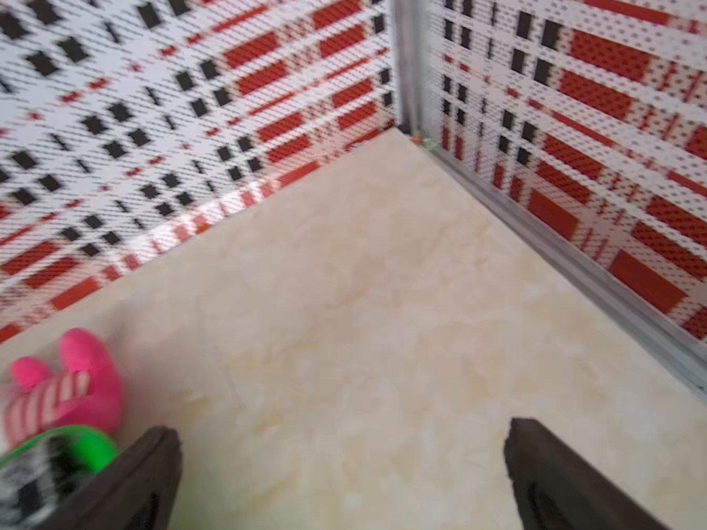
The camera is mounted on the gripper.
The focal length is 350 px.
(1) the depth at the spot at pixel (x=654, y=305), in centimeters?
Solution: ~40.2cm.
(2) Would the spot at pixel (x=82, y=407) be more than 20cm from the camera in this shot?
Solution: Yes.
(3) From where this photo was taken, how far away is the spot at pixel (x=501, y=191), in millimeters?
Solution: ~525mm.
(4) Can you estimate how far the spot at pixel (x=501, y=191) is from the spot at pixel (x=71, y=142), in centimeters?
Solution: ~55.9cm.
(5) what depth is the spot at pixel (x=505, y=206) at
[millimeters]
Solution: ~517mm.
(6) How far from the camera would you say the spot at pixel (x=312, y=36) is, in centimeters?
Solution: ~44.8cm.
